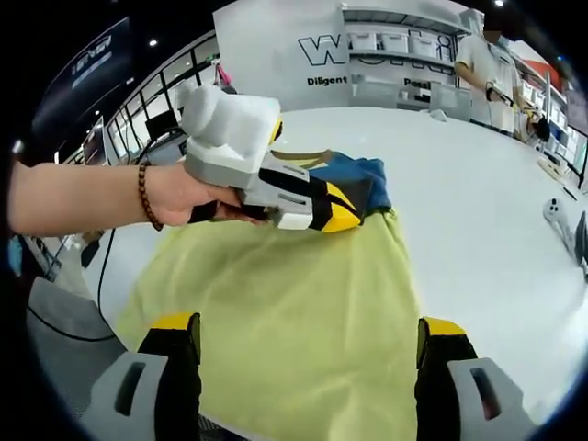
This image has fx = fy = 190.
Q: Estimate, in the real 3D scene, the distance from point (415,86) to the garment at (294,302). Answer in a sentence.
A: The estimated distance from the garment at (294,302) to point (415,86) is 292.0 cm.
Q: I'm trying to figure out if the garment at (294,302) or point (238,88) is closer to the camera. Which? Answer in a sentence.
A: Of the garment at (294,302) and point (238,88), the lower depth value goes to the garment at (294,302).
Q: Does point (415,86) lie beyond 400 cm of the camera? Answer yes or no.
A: no
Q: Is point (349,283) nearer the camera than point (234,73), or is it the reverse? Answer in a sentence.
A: When point (349,283) and point (234,73) are compared by distance to the camera, the closer is point (349,283).
